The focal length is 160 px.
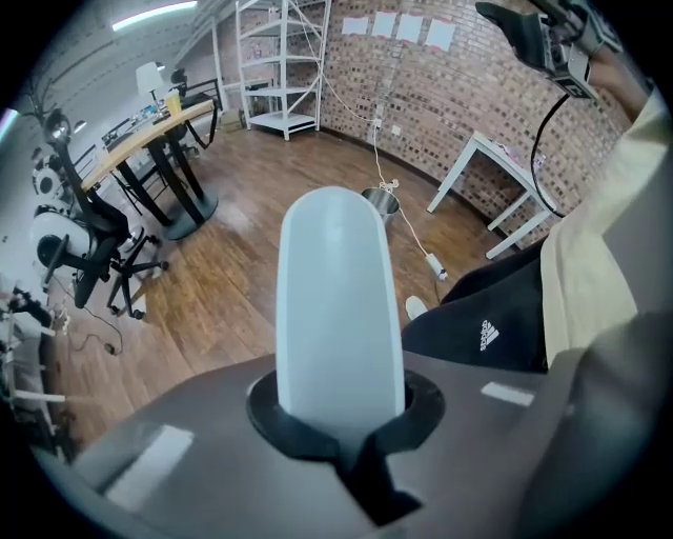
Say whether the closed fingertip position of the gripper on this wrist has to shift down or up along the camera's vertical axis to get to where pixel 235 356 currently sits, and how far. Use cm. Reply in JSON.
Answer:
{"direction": "down", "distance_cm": 40.0}

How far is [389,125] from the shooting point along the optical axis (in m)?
1.385

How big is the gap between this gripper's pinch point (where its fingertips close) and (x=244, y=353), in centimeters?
81.2

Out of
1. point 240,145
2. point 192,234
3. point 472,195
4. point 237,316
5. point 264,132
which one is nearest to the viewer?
point 237,316

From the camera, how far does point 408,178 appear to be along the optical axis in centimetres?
154.5

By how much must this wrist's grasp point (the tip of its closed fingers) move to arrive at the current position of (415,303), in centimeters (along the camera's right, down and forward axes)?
(42.2, 17.1, 72.1)

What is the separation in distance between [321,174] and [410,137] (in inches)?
41.93

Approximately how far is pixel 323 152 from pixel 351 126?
1.853 feet

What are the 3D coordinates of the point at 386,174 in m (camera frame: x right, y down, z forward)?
(0.495, -0.943, 1.511)

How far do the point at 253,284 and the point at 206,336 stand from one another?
0.383m

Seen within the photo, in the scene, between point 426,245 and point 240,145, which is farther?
point 240,145

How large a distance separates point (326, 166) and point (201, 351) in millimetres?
1738

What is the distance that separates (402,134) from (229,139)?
2300 mm

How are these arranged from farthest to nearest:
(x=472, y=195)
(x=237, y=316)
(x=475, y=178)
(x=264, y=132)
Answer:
(x=264, y=132), (x=472, y=195), (x=475, y=178), (x=237, y=316)

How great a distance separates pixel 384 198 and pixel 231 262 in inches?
39.59

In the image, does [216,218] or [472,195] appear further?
[472,195]

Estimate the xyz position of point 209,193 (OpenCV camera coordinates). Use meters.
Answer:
(-1.132, -0.618, 1.098)

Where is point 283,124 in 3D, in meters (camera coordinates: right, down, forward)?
(-0.687, -1.711, 1.527)

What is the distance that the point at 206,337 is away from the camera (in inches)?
25.34

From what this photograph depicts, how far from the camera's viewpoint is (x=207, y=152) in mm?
1479

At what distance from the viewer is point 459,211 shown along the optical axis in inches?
55.90

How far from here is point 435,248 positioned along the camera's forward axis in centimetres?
111.2

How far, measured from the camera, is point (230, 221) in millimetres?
994

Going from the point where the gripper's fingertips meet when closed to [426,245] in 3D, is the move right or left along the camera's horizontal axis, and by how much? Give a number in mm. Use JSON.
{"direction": "right", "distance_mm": 648}

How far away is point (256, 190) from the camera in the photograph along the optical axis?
1.169m

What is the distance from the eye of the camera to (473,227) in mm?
1333

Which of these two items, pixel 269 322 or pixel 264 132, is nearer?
pixel 269 322
